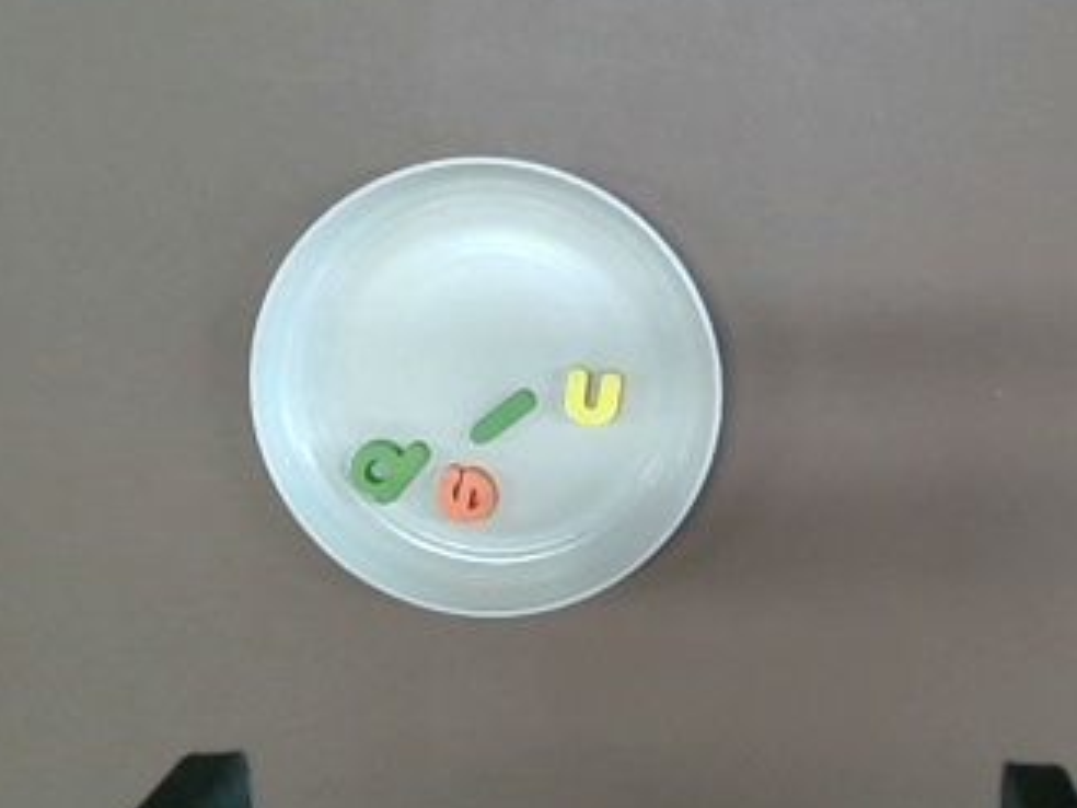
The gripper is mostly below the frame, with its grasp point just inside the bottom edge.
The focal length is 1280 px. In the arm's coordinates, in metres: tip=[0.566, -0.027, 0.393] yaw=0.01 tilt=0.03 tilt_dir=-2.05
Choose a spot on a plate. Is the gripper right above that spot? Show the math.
Plate: at (484, 339)
Spot straight below the gripper: (697, 345)
Offset right in the picture ≈ -0.093 m
Offset up in the picture ≈ 0.001 m
Picture right, in the arm's axes = (cos(yaw), sin(yaw)) = (cos(0.01), sin(0.01)) = (1.000, 0.010)
Picture up, in the arm's axes = (-sin(yaw), cos(yaw)) = (-0.010, 1.000)
Move = offset right × picture right + offset up × picture up = -0.093 × (1.000, 0.010) + 0.001 × (-0.010, 1.000) = (-0.093, 0.000) m
Target = tip + move = (0.566, -0.027) + (-0.093, 0.000) = (0.473, -0.027) m
Distance to move = √((-0.093)² + 0.000²) = 0.093 m
Lined up (within 0.02 m)? 0.093 ≥ 0.02, so no
